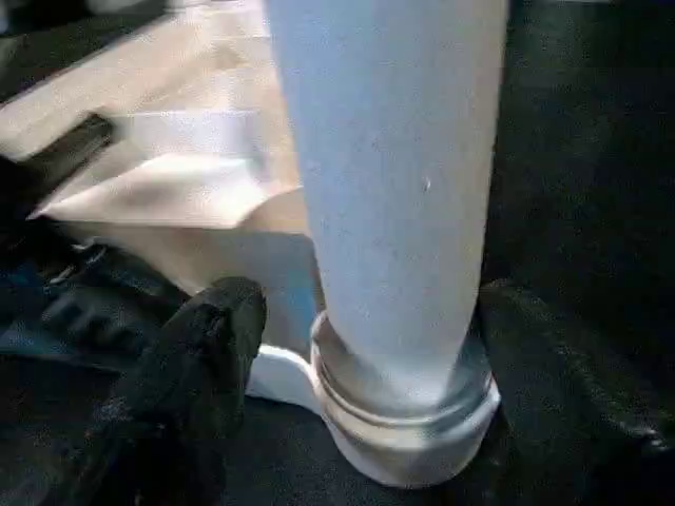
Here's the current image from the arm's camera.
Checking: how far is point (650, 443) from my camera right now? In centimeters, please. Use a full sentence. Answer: Point (650, 443) sits 5.3 centimeters from the camera.
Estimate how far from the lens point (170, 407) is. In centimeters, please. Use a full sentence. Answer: From the viewpoint of this photo, point (170, 407) is 6.7 centimeters away.
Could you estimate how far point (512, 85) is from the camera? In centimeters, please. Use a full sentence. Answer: From the lens, point (512, 85) is about 30.6 centimeters away.
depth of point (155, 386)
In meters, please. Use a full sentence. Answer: In this image, the depth of point (155, 386) is roughly 0.070 meters.
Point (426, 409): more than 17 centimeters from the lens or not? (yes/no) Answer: No.
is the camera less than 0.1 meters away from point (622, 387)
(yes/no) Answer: Yes.
